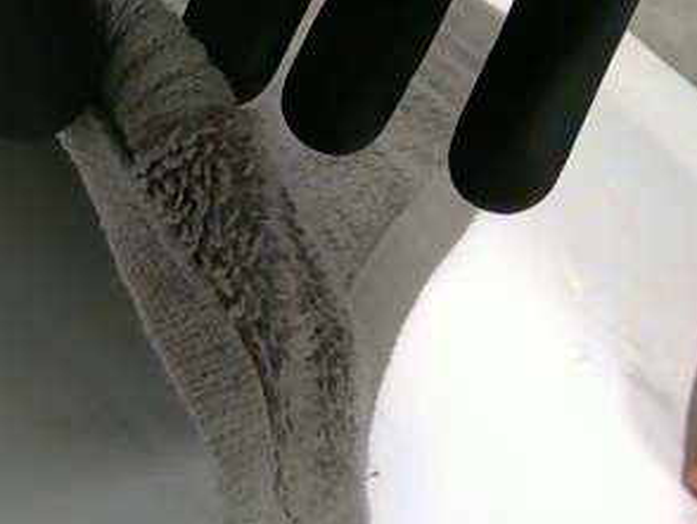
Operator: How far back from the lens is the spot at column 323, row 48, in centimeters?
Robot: 13.1 cm
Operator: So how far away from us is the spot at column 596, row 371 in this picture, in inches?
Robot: 11.0 in
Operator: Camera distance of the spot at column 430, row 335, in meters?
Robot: 0.243 m
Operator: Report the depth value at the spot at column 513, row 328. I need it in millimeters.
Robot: 269 mm
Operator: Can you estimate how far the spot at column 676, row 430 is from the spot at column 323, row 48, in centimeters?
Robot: 19.8 cm
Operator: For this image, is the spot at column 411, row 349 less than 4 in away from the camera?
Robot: no
